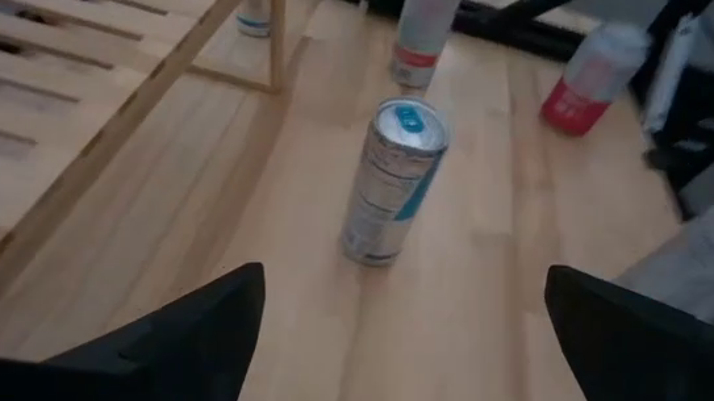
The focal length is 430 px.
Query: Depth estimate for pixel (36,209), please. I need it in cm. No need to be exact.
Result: Looks like 15 cm.
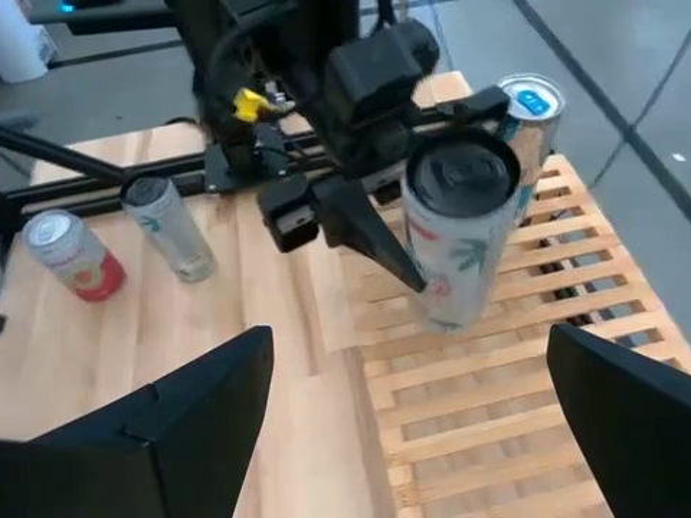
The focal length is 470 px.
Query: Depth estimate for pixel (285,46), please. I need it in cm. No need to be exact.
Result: Looks like 31 cm.
